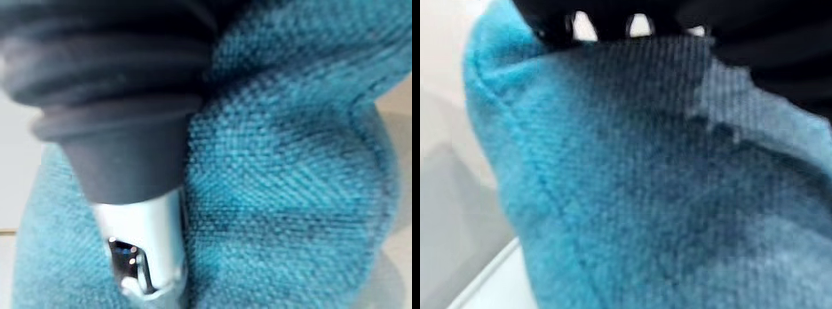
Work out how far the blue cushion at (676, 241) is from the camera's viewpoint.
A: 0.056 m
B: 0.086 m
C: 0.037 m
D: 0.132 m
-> B
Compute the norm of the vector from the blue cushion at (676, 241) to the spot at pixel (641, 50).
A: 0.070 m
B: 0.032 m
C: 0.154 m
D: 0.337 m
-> A
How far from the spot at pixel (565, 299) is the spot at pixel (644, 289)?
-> 0.027 m
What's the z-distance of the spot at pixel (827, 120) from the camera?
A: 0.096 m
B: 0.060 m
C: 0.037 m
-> B
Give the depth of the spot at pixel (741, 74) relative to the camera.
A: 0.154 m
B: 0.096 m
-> B
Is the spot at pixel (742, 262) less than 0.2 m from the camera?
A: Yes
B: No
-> A
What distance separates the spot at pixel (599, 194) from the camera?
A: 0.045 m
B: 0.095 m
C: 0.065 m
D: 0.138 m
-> B
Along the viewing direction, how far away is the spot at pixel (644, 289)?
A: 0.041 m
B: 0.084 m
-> B
